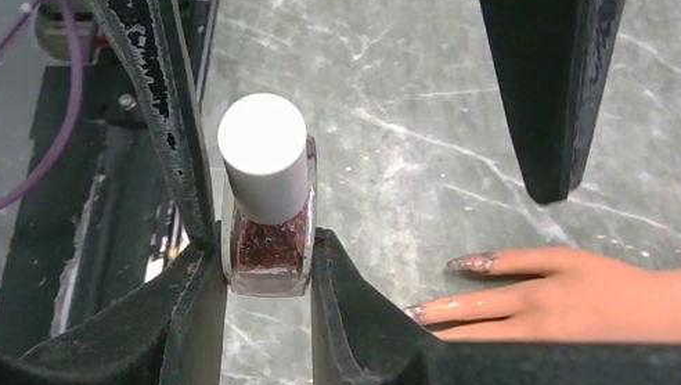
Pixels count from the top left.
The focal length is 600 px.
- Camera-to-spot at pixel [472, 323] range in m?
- The spot at pixel [472, 323] is at a depth of 0.396 m.
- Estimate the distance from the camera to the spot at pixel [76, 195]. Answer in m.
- The depth of the spot at pixel [76, 195] is 0.438 m.
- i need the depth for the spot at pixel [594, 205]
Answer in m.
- Measured from the camera, the spot at pixel [594, 205] is 0.434 m away.
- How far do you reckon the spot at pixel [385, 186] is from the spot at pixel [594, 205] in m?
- Straight-line distance, the spot at pixel [385, 186] to the spot at pixel [594, 205]: 0.146 m.
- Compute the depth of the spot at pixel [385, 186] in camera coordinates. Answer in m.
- The camera sees the spot at pixel [385, 186] at a depth of 0.441 m.
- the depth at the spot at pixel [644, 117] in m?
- Looking through the camera, the spot at pixel [644, 117] is about 0.455 m away.
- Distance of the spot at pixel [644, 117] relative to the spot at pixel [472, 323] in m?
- A string stretched from the spot at pixel [472, 323] to the spot at pixel [644, 117] would measure 0.205 m.
